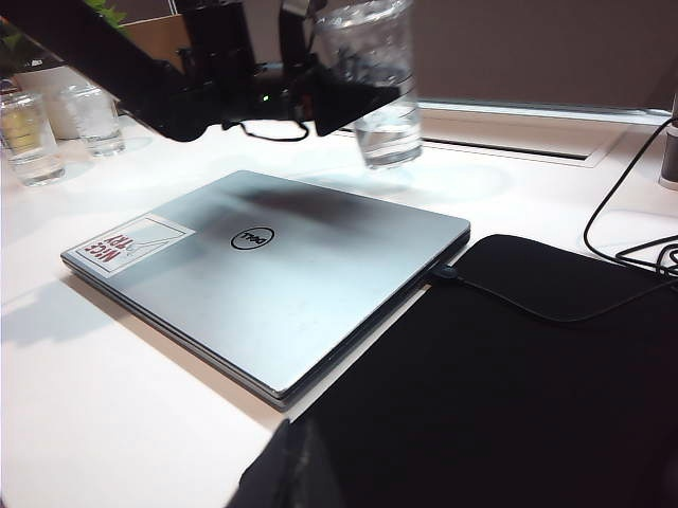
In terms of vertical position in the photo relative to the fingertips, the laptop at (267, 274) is further up.
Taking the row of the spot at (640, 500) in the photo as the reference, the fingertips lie above it.
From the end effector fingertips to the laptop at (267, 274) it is 294 mm.
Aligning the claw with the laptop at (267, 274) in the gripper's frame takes 58 mm left and 134 mm down.
